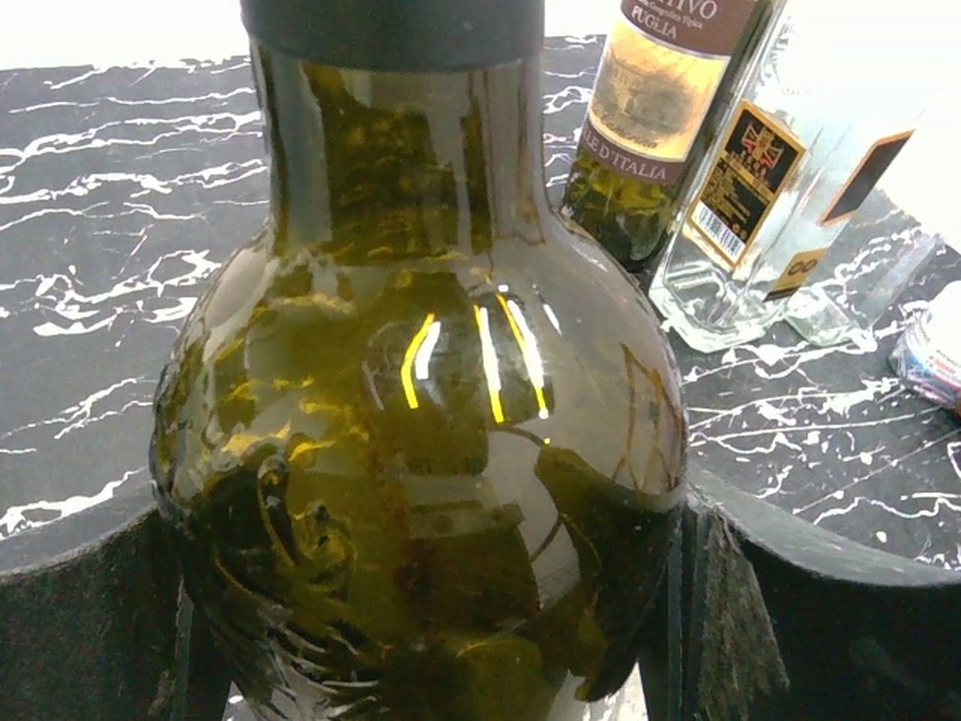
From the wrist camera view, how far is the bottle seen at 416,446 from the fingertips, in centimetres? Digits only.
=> 7.8
